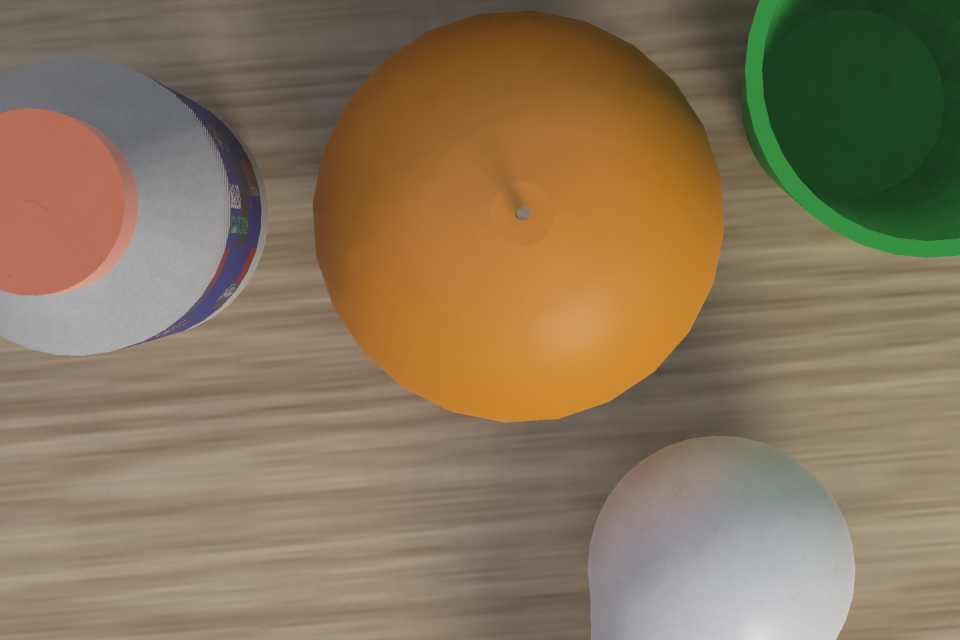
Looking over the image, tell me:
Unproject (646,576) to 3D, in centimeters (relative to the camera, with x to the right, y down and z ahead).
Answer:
(3.2, 5.0, 39.2)

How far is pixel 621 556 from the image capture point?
1.304 feet

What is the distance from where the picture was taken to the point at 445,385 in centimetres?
38.2

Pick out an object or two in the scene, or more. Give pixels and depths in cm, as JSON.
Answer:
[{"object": "bottle", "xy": [118, 209], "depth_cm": 32.4}]

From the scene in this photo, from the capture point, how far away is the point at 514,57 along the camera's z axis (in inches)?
14.67

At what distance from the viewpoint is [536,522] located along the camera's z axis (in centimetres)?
44.0

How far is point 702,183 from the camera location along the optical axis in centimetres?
38.0

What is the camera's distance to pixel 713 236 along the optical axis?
0.39 m

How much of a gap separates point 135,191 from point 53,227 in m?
0.02

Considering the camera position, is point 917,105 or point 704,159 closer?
point 704,159

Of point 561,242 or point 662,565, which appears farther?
point 662,565

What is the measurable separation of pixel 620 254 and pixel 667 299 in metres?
0.02

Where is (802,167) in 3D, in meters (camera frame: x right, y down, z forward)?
(0.069, -0.033, 0.433)

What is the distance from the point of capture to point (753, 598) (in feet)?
1.27

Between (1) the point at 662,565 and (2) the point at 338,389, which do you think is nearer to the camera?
(1) the point at 662,565

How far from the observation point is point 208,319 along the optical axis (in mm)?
436

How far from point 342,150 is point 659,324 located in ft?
0.22
